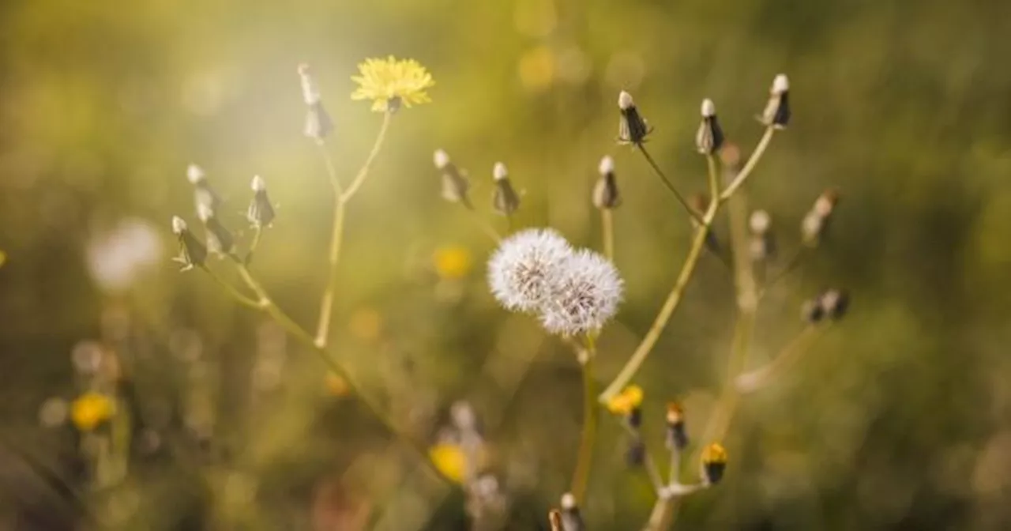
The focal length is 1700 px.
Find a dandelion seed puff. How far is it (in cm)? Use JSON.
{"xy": [527, 268], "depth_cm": 35.8}
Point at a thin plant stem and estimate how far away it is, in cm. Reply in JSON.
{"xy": [668, 303], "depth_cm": 39.8}
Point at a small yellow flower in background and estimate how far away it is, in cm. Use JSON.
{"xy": [392, 83], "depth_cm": 38.3}
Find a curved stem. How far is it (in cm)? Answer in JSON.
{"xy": [587, 426], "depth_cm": 39.4}
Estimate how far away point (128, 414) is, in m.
0.512
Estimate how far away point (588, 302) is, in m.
0.353
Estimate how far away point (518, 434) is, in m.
0.532
